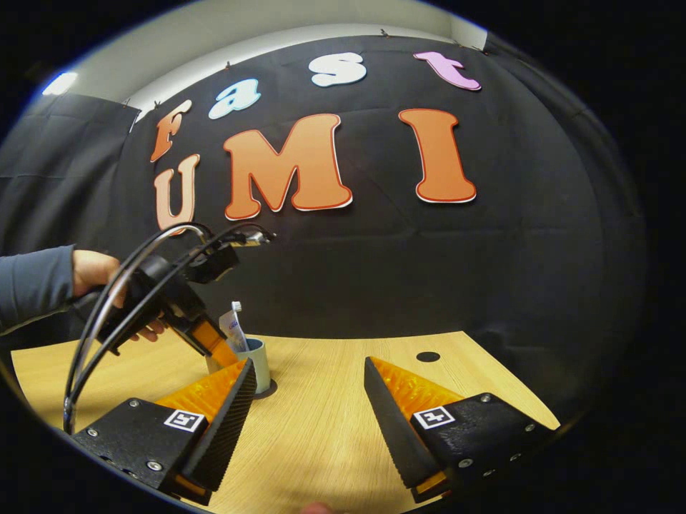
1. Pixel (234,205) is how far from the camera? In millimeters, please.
574 mm
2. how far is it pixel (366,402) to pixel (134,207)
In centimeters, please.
113.3 cm
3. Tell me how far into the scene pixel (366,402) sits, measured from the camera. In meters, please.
0.285 m
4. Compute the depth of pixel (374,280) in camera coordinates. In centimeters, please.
54.4 cm
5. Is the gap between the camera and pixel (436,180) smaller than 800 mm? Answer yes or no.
Yes
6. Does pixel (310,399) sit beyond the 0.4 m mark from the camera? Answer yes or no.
No
